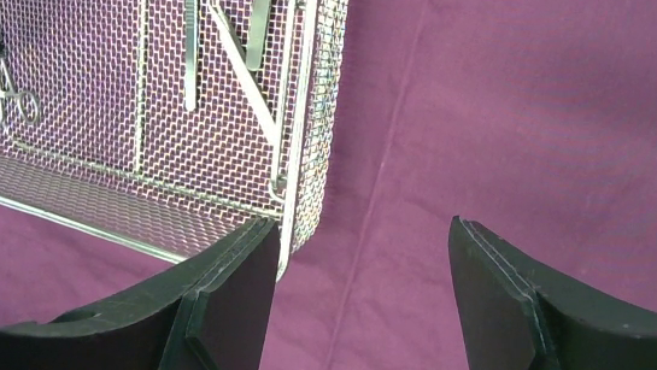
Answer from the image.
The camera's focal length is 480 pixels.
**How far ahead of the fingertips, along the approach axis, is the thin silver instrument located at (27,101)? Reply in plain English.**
221mm along the approach axis.

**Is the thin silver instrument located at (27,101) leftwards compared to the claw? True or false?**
true

